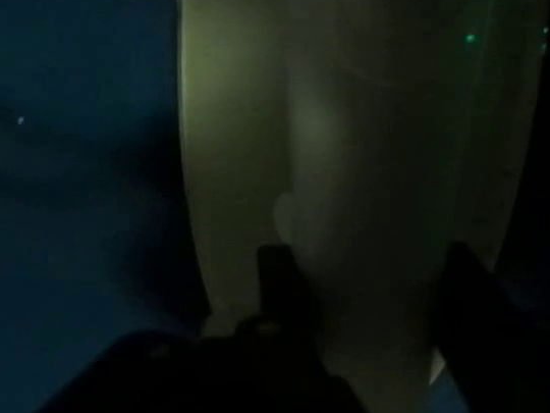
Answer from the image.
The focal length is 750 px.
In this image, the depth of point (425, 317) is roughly 16 centimeters.
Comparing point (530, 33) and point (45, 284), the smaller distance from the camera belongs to point (530, 33).
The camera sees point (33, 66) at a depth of 29 centimeters.
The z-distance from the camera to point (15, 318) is 33 centimeters.
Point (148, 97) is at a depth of 28 centimeters.
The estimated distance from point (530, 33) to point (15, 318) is 24 centimeters.
